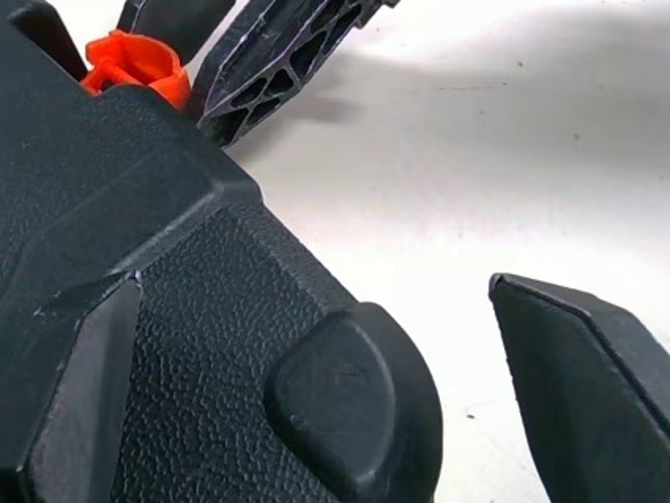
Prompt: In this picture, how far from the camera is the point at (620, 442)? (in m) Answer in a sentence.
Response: The point at (620, 442) has a depth from the camera of 0.073 metres.

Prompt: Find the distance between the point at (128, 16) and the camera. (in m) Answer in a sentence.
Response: In this image, the depth of the point at (128, 16) is roughly 0.168 metres.

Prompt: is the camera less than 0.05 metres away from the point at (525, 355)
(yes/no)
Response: No.

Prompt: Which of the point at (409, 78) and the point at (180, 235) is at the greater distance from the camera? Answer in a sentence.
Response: Of the point at (409, 78) and the point at (180, 235), the camera is farther from the point at (409, 78).

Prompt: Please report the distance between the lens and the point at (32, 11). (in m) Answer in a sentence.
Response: The estimated depth of the point at (32, 11) from the camera is 0.147 metres.

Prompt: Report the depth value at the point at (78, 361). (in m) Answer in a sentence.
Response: In camera coordinates, the point at (78, 361) has a depth of 0.073 metres.

